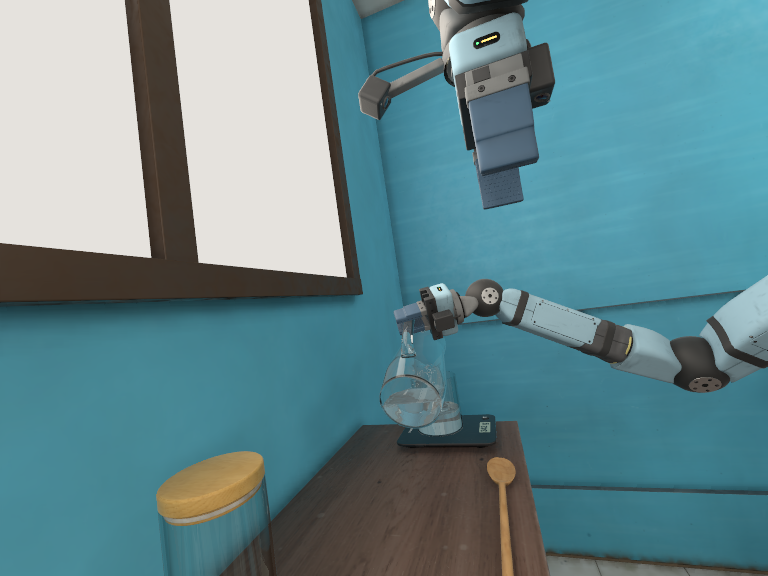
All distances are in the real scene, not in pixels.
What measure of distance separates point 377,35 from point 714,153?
154.2cm

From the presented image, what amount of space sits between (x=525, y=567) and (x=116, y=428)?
19.37 inches

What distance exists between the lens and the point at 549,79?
0.840 feet

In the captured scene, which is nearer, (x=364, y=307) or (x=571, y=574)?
(x=364, y=307)

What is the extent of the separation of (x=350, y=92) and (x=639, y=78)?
3.782 ft

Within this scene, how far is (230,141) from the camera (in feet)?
1.94

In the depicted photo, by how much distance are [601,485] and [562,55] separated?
180.2cm

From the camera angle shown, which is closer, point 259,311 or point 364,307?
point 259,311

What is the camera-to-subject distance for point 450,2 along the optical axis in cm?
24.6

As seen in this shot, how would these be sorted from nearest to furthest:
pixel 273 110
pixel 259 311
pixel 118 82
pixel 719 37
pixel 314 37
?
pixel 118 82
pixel 259 311
pixel 273 110
pixel 314 37
pixel 719 37

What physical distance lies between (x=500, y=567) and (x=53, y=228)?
615mm

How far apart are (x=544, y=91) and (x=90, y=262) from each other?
1.481 ft

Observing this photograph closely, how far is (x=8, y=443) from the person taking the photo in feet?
0.91

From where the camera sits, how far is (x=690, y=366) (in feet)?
1.90

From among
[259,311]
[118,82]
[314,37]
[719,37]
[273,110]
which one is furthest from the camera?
[719,37]

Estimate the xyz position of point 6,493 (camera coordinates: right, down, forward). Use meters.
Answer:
(-0.316, 0.172, 0.273)

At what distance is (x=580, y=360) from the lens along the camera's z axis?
1.37m

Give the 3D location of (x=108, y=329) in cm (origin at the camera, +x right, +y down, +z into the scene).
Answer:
(-30.7, 4.6, 36.4)

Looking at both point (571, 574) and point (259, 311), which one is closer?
point (259, 311)

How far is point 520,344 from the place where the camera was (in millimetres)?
1440

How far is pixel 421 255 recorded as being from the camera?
5.118ft

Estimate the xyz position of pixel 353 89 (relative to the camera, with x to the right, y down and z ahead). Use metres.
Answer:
(-0.128, -0.831, 1.366)

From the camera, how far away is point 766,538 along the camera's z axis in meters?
1.16
